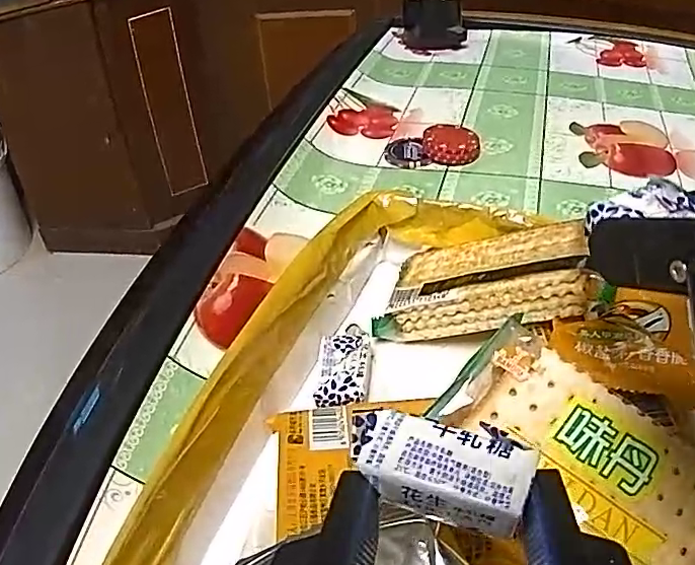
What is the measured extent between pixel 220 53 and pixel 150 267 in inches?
45.57

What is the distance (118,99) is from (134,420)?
1283mm

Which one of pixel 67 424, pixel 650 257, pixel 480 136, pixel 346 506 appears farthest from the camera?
pixel 480 136

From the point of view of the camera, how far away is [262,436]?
9.57 inches

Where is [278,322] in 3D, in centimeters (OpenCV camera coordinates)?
(-2.8, 1.5, 24.6)

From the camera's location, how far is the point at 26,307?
1548 millimetres

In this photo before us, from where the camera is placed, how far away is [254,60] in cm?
137.9

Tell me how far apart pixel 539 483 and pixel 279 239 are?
25.6 centimetres

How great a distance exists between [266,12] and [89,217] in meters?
0.721

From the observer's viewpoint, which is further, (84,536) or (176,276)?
(176,276)

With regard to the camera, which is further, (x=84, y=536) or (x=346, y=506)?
(x=84, y=536)

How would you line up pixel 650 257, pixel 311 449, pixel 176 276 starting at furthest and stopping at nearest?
pixel 176 276
pixel 311 449
pixel 650 257

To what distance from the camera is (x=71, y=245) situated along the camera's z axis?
1.681 metres

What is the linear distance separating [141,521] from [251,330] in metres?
0.083

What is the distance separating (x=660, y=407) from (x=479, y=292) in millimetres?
86

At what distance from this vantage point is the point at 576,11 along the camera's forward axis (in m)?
1.130

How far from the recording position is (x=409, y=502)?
0.116m

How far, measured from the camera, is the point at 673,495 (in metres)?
0.155

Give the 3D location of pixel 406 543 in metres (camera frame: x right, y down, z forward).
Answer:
(0.014, 0.065, 0.148)

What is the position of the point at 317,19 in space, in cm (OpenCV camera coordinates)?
(-8.0, -56.8, 127.7)

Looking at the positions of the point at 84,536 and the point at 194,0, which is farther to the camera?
the point at 194,0

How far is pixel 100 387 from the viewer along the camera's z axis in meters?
0.269

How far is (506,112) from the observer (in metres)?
0.457
